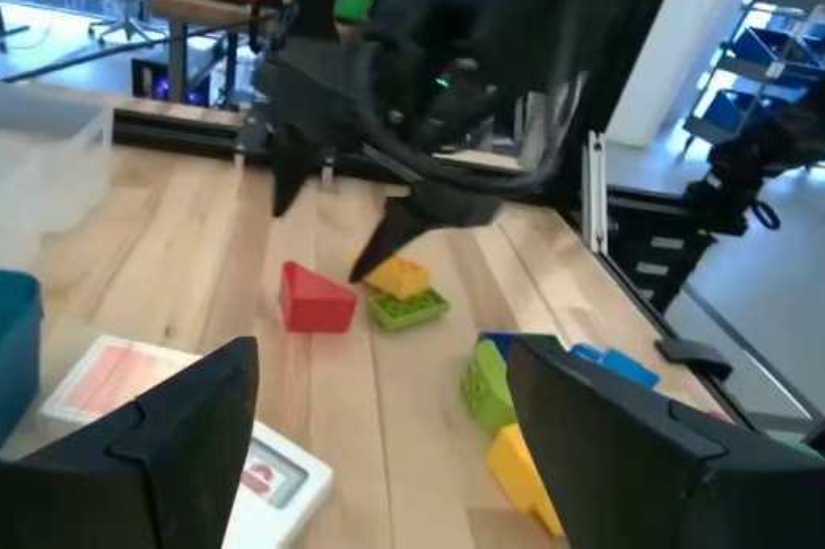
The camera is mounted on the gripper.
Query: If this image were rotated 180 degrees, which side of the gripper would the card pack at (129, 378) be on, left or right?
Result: Right
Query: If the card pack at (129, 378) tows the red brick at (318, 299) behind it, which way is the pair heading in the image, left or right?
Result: Left
